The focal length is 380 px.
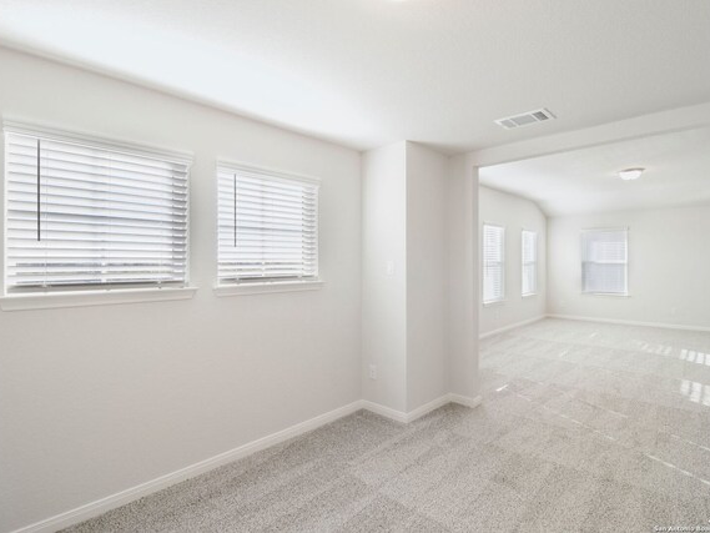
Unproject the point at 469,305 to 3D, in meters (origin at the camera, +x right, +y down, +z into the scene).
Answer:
(1.13, 0.38, 3.68)

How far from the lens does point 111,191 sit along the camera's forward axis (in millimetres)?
2247

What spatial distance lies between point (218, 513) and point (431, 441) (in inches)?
62.9

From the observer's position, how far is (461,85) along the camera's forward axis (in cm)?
229

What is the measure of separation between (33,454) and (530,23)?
3230 millimetres

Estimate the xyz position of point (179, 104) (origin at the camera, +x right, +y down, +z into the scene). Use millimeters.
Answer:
(-1163, -1074, 2523)

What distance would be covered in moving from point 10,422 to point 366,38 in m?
2.61

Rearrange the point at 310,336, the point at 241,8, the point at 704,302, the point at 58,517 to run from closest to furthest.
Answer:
the point at 241,8 → the point at 58,517 → the point at 310,336 → the point at 704,302

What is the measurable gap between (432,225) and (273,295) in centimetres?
166

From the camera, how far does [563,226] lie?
8721mm

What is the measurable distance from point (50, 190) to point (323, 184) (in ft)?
6.27

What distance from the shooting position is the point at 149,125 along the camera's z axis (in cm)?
239

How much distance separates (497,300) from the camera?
22.7 ft

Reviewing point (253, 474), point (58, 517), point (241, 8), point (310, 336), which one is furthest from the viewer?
point (310, 336)

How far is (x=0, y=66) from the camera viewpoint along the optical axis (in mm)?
1923

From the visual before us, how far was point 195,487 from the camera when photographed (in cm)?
242

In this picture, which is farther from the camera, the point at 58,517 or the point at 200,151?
the point at 200,151

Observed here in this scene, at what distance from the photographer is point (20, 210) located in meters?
1.98

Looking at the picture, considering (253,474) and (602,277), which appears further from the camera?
(602,277)

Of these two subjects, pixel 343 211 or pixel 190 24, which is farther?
pixel 343 211

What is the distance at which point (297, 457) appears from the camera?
2.77 m

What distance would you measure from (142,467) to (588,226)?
914 cm

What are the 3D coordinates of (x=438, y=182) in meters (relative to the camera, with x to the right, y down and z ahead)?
(0.83, -0.83, 3.72)
